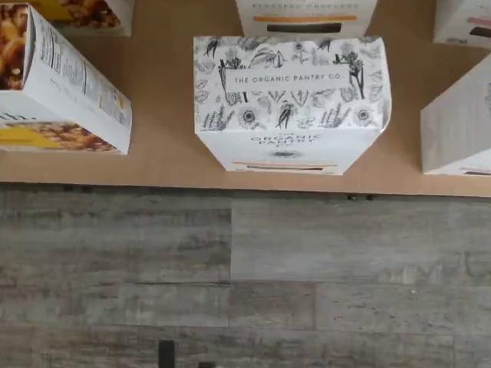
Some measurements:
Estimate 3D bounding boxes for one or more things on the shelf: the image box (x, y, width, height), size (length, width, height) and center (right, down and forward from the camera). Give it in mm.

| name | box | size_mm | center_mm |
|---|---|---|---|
| white patterned box | [194, 37, 197, 138] | [121, 63, 192] | [34, -48, 378] |

